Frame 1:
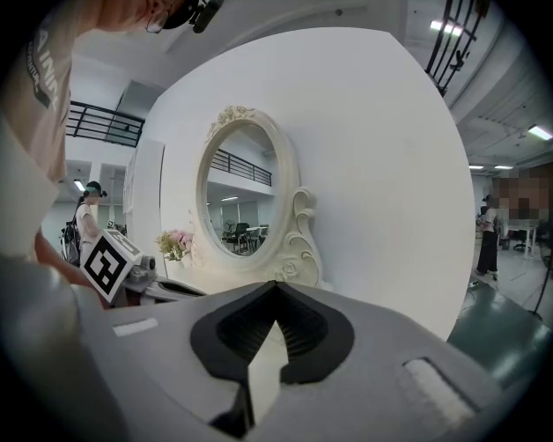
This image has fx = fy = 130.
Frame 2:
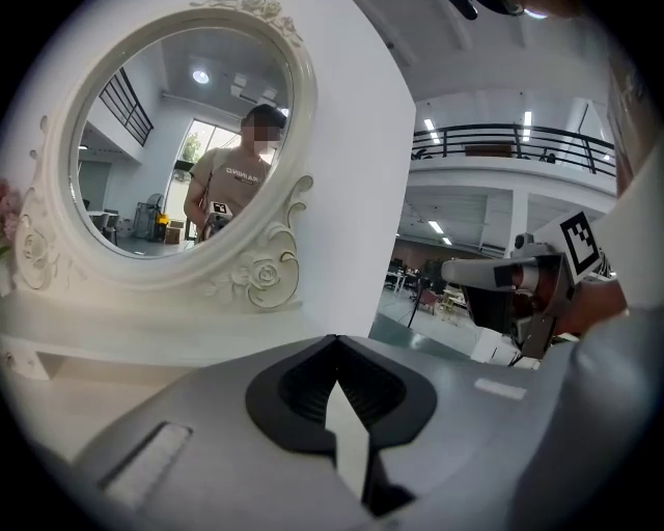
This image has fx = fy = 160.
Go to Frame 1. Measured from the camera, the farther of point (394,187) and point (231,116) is point (231,116).
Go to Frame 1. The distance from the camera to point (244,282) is 48 cm.
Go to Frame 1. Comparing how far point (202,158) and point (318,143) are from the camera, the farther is point (202,158).
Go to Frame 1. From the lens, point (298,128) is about 40 cm away.
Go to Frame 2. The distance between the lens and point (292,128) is 25 cm.
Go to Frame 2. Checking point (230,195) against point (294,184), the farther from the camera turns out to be point (294,184).
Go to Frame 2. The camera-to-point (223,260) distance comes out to 24 cm.
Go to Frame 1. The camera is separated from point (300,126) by 39 cm.
